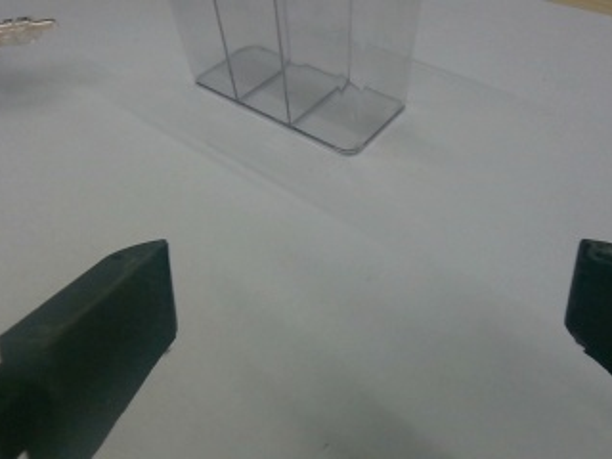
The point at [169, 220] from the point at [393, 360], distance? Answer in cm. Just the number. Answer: 12.1
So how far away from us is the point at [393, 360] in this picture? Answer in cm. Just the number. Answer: 15.1
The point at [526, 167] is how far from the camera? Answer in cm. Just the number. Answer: 20.9
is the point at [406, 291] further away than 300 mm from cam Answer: No
